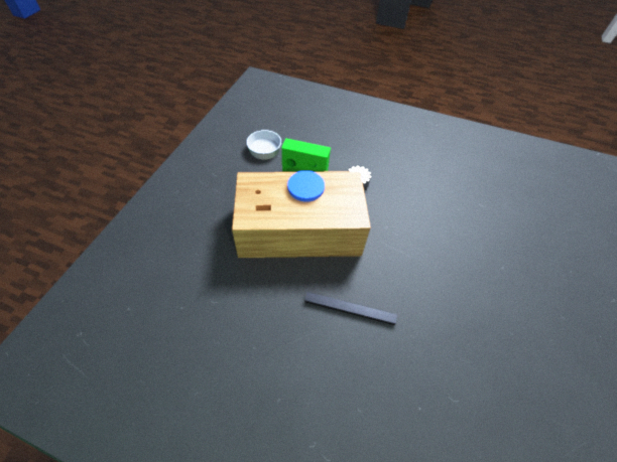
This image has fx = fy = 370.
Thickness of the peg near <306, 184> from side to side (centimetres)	4.5
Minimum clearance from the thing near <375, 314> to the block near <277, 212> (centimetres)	5.2
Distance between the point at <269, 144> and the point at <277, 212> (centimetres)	19.4
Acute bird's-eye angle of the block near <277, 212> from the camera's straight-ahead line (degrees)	84
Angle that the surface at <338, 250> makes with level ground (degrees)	90
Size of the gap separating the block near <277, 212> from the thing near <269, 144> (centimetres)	8.3
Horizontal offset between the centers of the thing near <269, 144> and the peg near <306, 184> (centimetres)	14.9
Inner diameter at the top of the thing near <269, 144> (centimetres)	5.1
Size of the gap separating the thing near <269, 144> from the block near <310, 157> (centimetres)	2.6
